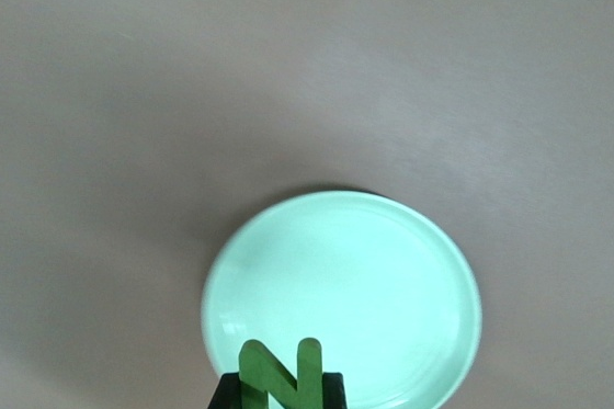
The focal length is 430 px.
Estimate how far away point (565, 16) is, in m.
0.267
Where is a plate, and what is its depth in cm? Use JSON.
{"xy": [349, 271], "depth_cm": 31.5}
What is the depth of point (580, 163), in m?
0.289
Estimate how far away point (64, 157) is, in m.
0.311
